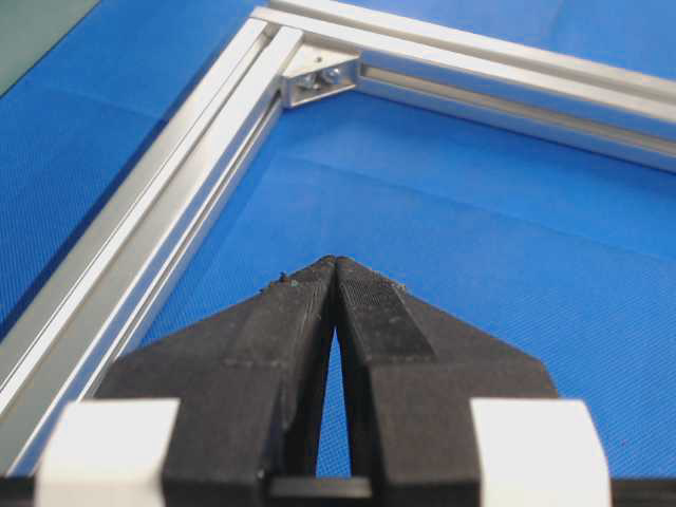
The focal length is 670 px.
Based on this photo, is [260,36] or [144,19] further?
[144,19]

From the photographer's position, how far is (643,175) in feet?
1.023

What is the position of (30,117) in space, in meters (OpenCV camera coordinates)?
(-0.143, -0.064, 0.324)

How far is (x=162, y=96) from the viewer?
33.6 centimetres

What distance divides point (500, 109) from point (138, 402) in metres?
0.284

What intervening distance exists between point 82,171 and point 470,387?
26.8 cm

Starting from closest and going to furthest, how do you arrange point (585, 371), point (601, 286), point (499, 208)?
1. point (585, 371)
2. point (601, 286)
3. point (499, 208)

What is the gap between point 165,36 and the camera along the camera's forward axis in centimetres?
36.8

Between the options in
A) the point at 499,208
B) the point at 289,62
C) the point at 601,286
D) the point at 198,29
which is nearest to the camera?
the point at 601,286

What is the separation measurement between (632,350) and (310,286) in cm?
18.0

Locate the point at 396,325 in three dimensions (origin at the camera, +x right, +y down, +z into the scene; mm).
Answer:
(10, 11, 94)

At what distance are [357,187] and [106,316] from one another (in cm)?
12.7

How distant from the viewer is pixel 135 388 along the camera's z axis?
2.80 inches

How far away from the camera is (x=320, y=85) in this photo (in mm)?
332

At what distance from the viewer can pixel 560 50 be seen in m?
0.371

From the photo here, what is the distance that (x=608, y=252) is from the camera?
282 mm

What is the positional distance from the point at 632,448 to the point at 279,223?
15.9 cm

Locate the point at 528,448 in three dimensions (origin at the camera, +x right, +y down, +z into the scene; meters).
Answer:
(0.019, 0.019, 0.063)

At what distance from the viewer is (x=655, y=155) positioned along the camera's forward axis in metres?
0.308

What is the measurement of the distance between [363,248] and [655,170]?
14.8 centimetres

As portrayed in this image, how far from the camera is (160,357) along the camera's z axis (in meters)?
0.079

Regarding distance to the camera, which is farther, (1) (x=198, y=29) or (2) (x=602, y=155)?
(1) (x=198, y=29)

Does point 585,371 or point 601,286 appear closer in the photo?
point 585,371
